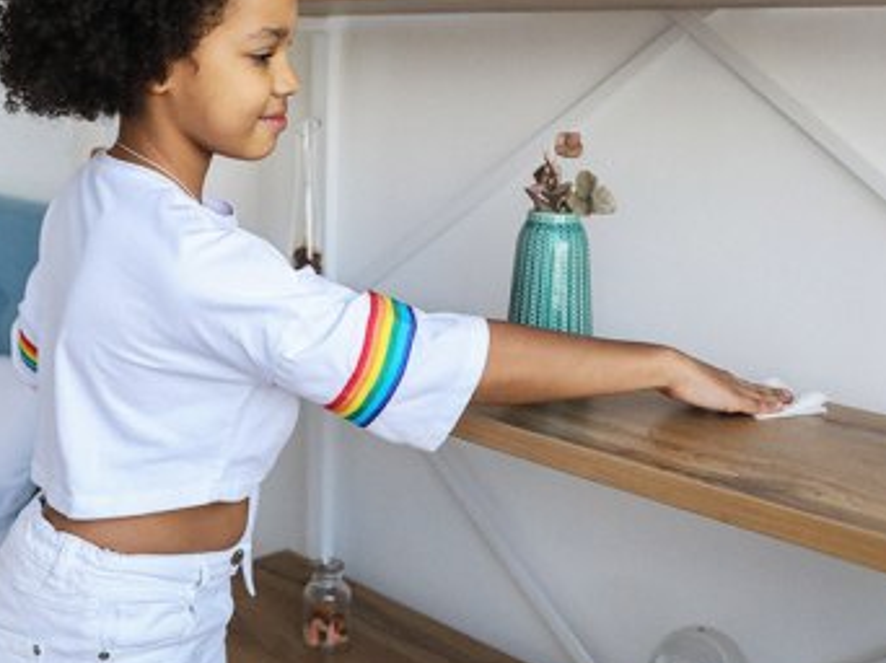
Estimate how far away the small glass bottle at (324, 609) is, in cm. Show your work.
Endpoints: (329, 559), (328, 649)
Physical size ≈ 12.4 cm
Size in pixels = √((329 - 328)² + (649 - 559)²) = 90 px
Focal length ≈ 1320 px
Depth = focal length · physical size / size in pixels = 1320 · 12.4 / 90 = 181.9 cm
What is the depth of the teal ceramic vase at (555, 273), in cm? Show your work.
Endpoints: (549, 211), (549, 330)
Physical size ≈ 13.4 cm
Size in pixels = 330 - 211 = 119 px
Depth = focal length · physical size / size in pixels = 1320 · 13.4 / 119 = 148.6 cm
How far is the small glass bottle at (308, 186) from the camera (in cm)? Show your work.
Endpoints: (306, 118), (306, 269)
Physical size ≈ 21.5 cm
Size in pixels = 269 - 118 = 151 px
Depth = focal length · physical size / size in pixels = 1320 · 21.5 / 151 = 187.9 cm
